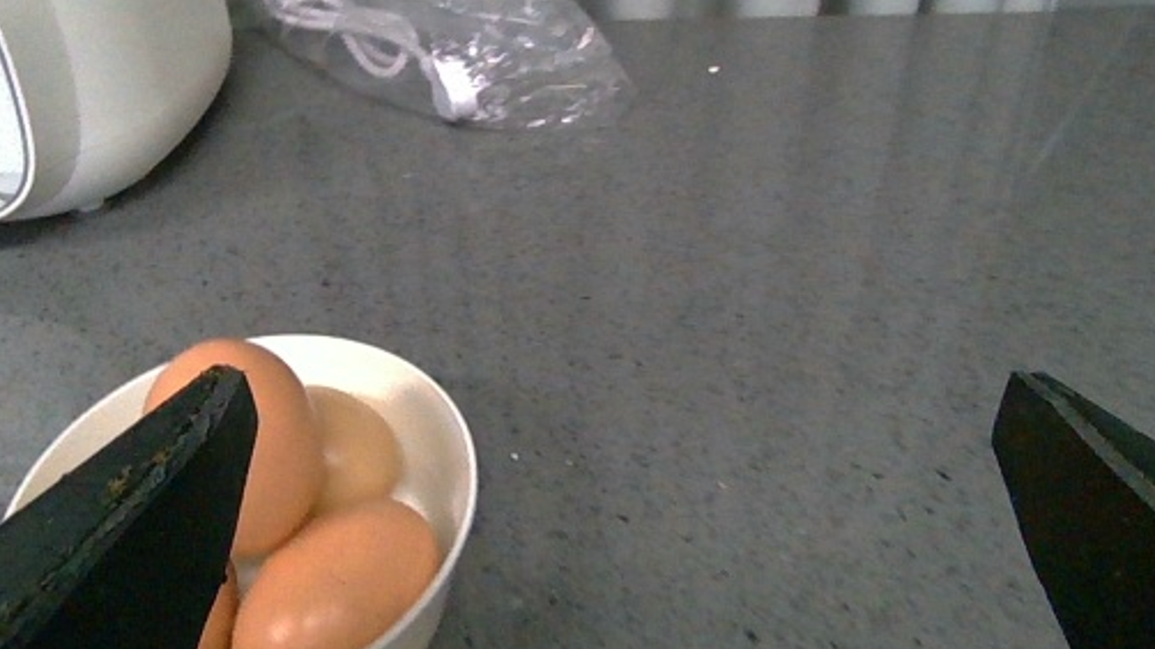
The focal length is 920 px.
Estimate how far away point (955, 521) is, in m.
0.28
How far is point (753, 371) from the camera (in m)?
0.34
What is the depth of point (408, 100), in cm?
53.3
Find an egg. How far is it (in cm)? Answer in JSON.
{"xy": [330, 592], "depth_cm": 21.4}
